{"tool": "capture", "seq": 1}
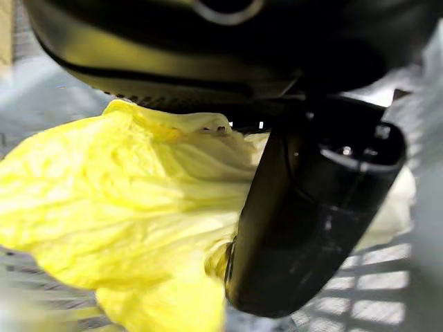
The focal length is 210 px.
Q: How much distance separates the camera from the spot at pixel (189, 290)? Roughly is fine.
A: 89 millimeters
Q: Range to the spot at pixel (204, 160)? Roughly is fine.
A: 86 millimeters
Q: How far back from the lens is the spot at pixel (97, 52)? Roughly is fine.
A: 43 millimeters
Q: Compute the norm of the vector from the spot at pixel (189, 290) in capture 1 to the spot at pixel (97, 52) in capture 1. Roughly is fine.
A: 87 millimeters
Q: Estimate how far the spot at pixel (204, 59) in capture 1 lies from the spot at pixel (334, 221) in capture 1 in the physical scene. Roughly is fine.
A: 41 millimeters
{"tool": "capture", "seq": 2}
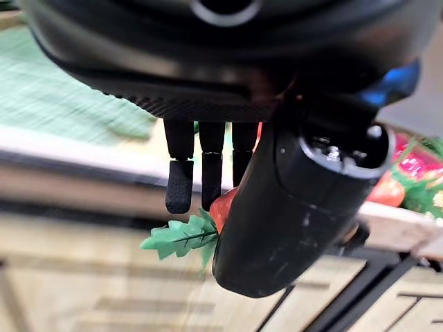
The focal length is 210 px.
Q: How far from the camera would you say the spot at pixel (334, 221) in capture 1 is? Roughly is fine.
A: 42 millimeters
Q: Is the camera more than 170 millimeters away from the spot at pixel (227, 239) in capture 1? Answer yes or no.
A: No
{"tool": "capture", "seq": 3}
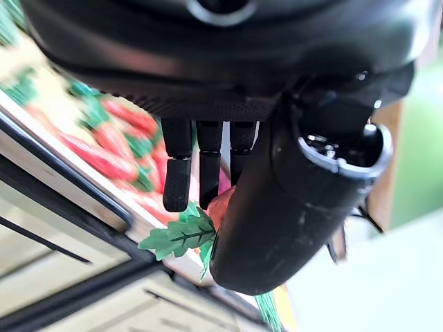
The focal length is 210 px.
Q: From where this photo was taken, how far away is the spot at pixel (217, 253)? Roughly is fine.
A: 85 millimeters
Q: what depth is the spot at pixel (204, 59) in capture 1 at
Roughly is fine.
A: 42 millimeters
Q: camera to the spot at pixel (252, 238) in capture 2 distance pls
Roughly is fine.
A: 66 millimeters
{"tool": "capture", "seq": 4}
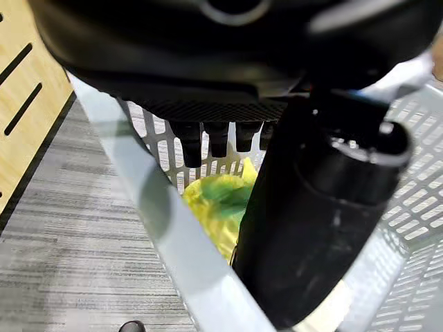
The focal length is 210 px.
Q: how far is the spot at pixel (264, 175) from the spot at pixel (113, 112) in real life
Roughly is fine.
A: 86 millimeters
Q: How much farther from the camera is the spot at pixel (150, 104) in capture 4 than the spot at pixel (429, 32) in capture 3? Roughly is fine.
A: 24 millimeters
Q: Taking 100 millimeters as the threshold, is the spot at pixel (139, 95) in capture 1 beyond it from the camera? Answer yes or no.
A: No
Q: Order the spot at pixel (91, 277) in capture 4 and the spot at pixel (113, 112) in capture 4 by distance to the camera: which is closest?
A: The spot at pixel (113, 112) in capture 4
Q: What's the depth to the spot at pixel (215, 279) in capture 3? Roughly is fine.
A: 92 millimeters
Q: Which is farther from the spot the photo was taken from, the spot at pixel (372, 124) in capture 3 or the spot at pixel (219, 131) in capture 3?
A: The spot at pixel (219, 131) in capture 3
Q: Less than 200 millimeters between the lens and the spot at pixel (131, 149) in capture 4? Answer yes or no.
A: Yes
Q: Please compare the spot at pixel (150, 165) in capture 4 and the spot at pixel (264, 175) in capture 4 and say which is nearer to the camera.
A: The spot at pixel (264, 175) in capture 4
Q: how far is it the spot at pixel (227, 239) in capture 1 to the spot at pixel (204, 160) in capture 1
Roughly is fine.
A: 35 millimeters
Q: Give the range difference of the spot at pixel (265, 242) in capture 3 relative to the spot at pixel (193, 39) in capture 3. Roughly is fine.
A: 27 millimeters
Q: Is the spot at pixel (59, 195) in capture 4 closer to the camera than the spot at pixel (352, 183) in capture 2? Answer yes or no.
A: No
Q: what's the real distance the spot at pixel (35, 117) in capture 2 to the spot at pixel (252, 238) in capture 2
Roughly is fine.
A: 311 millimeters
